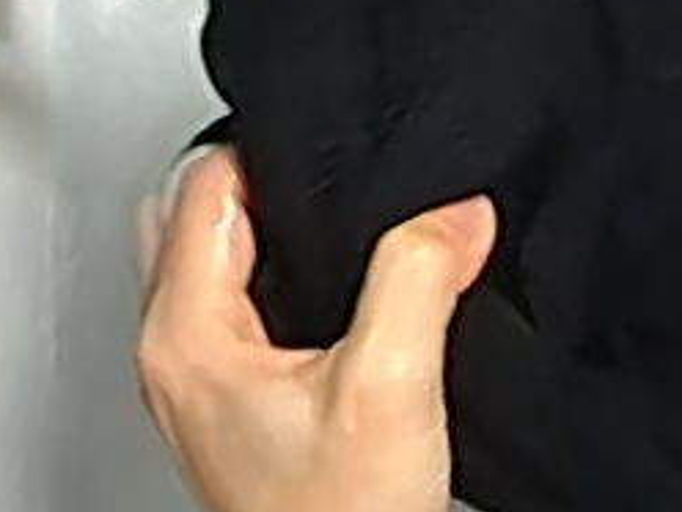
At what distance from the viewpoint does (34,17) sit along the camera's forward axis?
727 mm

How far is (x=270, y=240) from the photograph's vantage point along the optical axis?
0.400 metres

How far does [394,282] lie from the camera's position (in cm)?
37.1

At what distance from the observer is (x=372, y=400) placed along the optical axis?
37.6 cm

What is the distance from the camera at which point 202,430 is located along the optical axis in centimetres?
39.0

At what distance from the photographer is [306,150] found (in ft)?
1.267

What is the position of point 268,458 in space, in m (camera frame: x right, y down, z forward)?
(-0.016, 0.044, 0.383)

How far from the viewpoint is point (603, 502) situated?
1.396 ft

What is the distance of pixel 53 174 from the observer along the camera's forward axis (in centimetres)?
72.3

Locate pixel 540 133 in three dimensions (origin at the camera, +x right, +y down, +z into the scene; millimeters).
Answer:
(47, -29, 409)

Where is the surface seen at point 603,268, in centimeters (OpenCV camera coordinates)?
(6.5, 0.3, 42.3)

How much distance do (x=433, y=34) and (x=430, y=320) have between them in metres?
0.068

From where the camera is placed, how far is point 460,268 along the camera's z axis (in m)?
0.377
